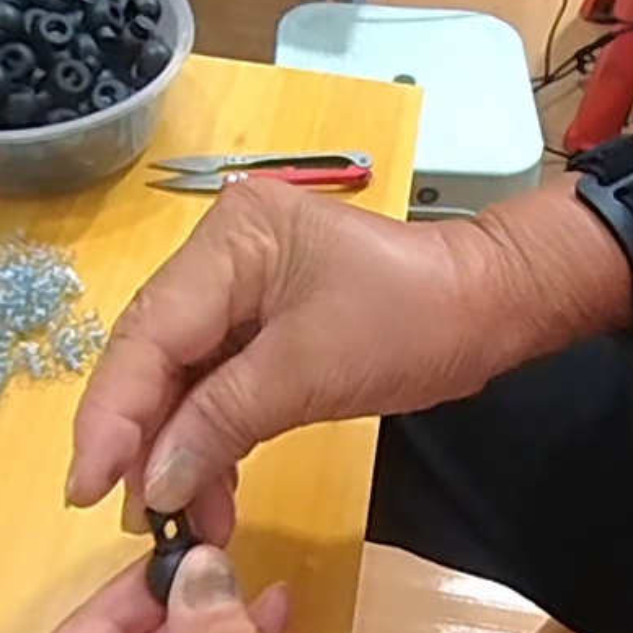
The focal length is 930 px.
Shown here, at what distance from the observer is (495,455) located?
46.5cm

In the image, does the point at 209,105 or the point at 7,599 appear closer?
the point at 7,599

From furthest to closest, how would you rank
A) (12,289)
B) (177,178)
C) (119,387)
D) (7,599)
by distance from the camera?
(177,178)
(12,289)
(7,599)
(119,387)

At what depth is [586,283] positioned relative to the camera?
0.836 ft

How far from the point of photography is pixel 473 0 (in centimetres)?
141.8

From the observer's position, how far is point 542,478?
46.2cm

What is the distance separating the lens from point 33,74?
1.281 feet

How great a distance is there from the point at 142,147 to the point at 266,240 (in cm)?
21.9

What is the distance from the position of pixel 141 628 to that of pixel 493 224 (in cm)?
14.5

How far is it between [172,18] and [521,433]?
26.5 centimetres

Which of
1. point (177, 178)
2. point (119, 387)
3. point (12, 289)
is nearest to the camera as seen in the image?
point (119, 387)

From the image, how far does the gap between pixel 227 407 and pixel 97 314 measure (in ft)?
0.510

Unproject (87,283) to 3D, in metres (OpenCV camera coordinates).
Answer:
(-0.096, -0.015, 0.398)

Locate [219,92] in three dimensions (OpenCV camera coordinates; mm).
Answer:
(-50, -116, 475)

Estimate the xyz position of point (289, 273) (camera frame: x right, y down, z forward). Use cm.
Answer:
(-0.7, -1.2, 24.5)

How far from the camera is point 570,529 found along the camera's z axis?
45.4 cm

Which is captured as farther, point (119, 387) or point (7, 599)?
point (7, 599)

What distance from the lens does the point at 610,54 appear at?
1.073 m

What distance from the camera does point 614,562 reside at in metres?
0.449

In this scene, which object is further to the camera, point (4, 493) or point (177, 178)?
point (177, 178)

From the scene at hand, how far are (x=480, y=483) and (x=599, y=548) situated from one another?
0.063m

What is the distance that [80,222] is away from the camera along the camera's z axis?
0.420m

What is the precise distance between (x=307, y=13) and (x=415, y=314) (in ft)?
2.435
